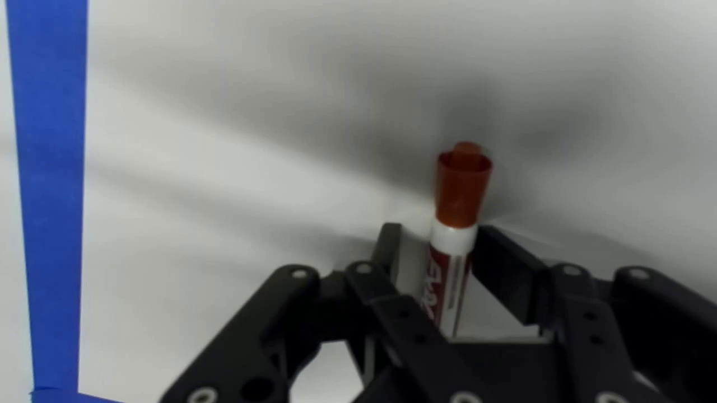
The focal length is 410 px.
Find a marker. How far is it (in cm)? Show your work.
Position in the image: (464, 164)
Edge pixels: (431, 233), (474, 242)
Size in pixels = sqrt((474 - 431)^2 + (242 - 233)^2) = 44 px
Real size ≈ 1.6 cm
Depth = focal length * real size / size in pixels = 410 * 1.6 / 44 = 14.9 cm
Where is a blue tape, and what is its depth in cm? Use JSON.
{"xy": [46, 21], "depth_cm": 12.5}
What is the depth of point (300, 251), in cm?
17.1
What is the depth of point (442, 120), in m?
0.14
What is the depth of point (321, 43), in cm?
12.6
